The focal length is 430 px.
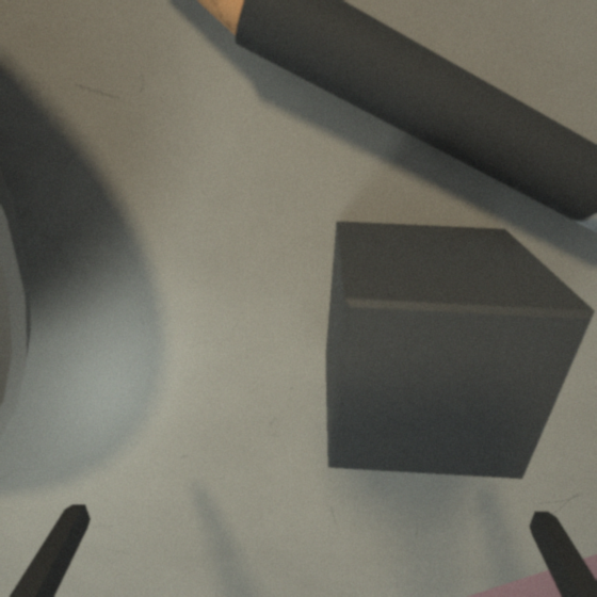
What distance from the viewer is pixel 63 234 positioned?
4.64 inches

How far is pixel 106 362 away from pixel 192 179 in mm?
69

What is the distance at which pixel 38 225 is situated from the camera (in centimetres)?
11.7

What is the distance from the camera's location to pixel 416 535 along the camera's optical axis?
176mm

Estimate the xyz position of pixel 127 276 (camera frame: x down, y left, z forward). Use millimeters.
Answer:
(-6, 49, 123)

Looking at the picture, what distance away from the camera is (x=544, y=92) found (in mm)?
96

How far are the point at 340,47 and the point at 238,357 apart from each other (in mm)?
90

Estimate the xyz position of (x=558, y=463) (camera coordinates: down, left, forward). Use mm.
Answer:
(58, -92, 153)

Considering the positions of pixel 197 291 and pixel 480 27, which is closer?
pixel 480 27

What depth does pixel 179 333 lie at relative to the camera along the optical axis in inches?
5.20

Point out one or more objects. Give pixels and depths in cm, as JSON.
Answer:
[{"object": "cube", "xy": [444, 350], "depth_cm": 7.9}, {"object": "marker", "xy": [421, 96], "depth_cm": 8.4}]

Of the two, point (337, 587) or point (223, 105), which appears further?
point (337, 587)

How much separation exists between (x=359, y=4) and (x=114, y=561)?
0.229 meters

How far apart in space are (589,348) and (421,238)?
69 millimetres

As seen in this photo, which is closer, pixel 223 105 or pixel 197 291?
pixel 223 105

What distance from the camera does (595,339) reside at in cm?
12.7

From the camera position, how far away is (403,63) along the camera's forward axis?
0.082 metres

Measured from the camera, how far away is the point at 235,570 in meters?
0.194
